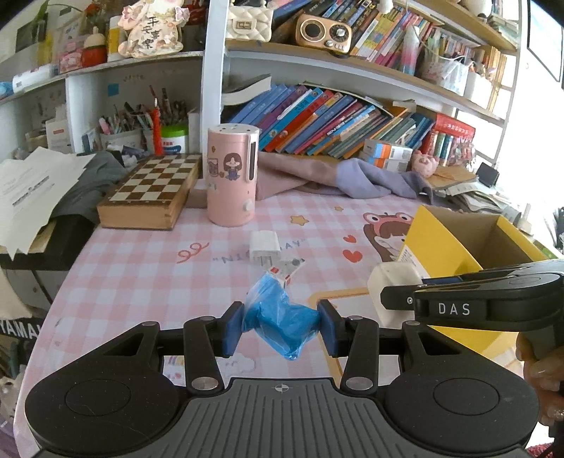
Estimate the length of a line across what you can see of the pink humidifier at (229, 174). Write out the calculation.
True size ≈ 7.9 cm
Edges: (207, 173), (256, 176)
Apparent size = √((256 - 207)² + (176 - 173)²) = 49 px
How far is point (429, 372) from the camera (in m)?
0.058
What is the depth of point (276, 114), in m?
0.624
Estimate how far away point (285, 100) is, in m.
0.607
